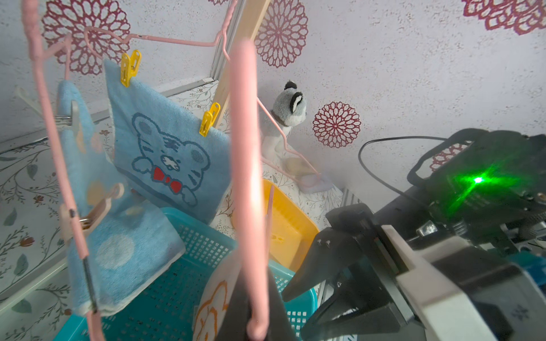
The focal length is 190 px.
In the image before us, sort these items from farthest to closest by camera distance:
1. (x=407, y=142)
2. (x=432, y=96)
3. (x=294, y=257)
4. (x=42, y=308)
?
1. (x=407, y=142)
2. (x=432, y=96)
3. (x=294, y=257)
4. (x=42, y=308)

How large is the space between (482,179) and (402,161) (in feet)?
1.951

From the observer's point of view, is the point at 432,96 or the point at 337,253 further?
the point at 432,96

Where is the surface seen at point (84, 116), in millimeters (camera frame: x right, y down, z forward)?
(-216, -61, 235)

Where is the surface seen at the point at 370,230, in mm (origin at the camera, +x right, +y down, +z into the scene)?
(97, 50, 166)

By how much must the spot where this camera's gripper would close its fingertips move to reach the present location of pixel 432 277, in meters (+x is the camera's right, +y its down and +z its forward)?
(0.092, 0.004, 0.006)

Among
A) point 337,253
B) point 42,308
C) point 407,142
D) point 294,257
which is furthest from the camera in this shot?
point 407,142

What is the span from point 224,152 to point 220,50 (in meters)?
0.616

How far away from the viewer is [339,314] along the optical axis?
0.159m

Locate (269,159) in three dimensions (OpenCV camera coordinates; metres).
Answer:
(0.033, -0.032, 0.680)

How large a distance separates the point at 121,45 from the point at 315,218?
0.694 m

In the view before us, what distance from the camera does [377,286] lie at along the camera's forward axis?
149 mm

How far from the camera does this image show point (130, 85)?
0.295 metres

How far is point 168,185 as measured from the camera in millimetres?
406

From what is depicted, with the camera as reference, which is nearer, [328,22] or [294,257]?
[294,257]

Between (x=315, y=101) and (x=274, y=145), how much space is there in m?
0.233

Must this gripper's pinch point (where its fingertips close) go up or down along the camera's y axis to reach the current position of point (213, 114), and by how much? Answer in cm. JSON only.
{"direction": "up", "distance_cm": 12.4}

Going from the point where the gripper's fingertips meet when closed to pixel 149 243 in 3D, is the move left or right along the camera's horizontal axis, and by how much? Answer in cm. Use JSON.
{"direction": "left", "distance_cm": 16.5}

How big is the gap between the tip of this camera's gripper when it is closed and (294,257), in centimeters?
45.6

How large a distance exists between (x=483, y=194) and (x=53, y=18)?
25.52 inches

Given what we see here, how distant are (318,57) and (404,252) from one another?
2.168 ft

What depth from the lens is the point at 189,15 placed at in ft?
1.863

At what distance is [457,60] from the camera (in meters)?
0.499

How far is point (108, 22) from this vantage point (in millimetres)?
414

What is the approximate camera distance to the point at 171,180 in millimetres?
398

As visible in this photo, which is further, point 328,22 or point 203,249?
point 328,22

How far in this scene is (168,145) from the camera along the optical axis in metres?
0.343
